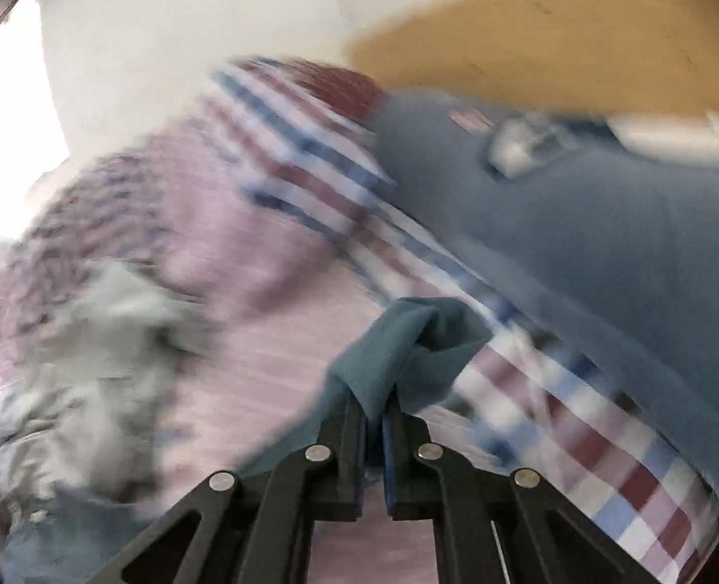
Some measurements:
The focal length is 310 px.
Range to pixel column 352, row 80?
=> About 60.8 cm
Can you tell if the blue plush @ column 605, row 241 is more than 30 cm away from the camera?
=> No
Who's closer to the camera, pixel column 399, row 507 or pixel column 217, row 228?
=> Pixel column 399, row 507
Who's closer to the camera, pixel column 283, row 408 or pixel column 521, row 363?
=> Pixel column 521, row 363
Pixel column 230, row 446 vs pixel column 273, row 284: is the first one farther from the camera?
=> No
